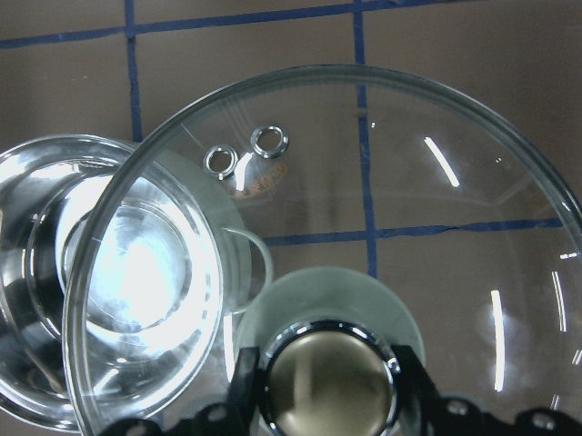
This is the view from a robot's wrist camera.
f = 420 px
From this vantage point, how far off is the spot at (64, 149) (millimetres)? ~335 millimetres
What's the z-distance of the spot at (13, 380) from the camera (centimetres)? ~35.0 centimetres
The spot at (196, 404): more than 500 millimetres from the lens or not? No
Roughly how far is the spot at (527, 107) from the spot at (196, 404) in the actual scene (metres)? ~0.424 metres
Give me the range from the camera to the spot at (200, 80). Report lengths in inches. ~17.7 inches
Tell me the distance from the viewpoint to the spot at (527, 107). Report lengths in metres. ~0.433 metres
